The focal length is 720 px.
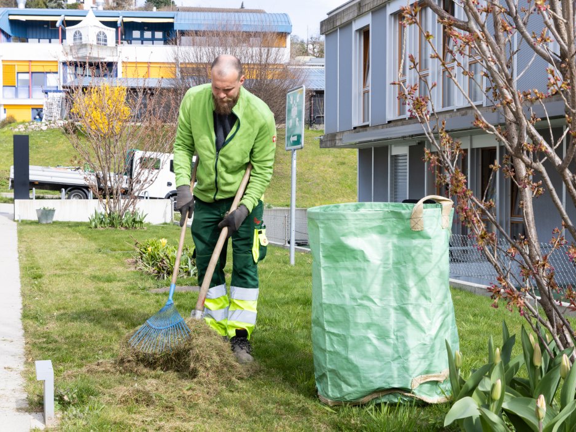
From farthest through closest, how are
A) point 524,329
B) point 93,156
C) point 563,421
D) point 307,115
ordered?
point 307,115 > point 93,156 > point 524,329 > point 563,421

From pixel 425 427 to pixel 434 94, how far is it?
1194 cm

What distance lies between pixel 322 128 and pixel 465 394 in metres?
44.5

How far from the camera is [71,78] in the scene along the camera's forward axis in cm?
2127

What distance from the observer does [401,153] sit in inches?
646

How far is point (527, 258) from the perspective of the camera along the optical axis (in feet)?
9.67

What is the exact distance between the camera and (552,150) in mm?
2773

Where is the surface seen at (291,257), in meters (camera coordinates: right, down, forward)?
(0.06, 0.61, 10.65)

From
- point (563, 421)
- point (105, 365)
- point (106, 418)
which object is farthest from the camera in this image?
point (105, 365)

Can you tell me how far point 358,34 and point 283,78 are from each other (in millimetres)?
20209

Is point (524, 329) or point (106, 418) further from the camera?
point (106, 418)

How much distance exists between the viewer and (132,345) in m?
4.52

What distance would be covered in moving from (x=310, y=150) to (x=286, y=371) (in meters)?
36.6

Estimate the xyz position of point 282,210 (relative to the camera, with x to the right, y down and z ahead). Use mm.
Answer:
(-136, -129, 17674)

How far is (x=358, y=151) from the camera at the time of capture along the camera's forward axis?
63.7 feet

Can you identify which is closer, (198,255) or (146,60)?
(198,255)

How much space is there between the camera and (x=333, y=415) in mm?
3692

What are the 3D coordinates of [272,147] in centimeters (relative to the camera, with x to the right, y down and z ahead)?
(-11, -47, 491)

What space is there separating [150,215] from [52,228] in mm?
3805

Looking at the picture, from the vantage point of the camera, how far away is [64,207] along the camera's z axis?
20.4 meters

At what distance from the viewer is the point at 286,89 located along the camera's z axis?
123ft

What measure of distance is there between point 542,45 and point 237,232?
2482 millimetres

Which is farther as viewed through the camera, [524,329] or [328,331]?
[328,331]
